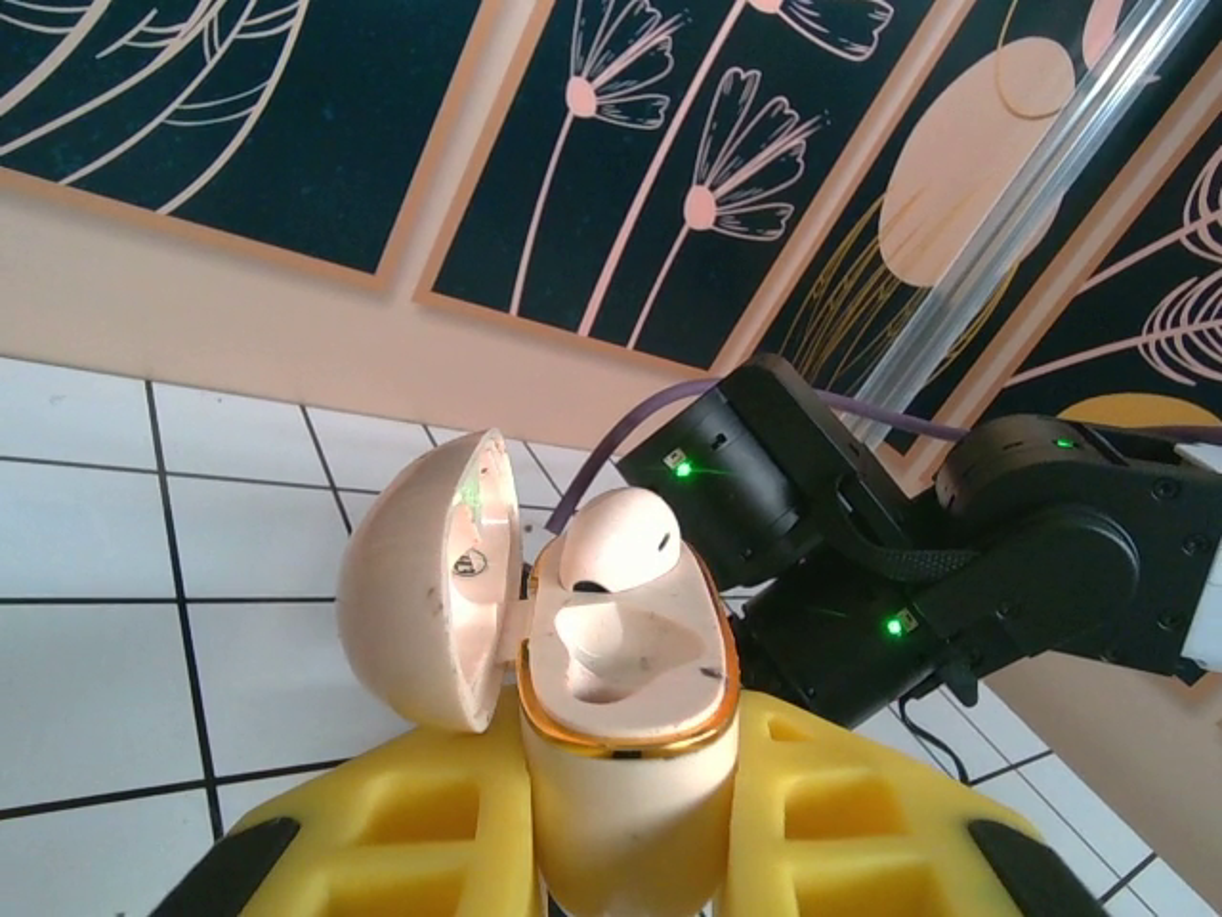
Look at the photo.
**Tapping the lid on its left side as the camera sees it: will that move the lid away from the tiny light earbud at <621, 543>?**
no

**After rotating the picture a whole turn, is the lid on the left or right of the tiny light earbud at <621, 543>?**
left

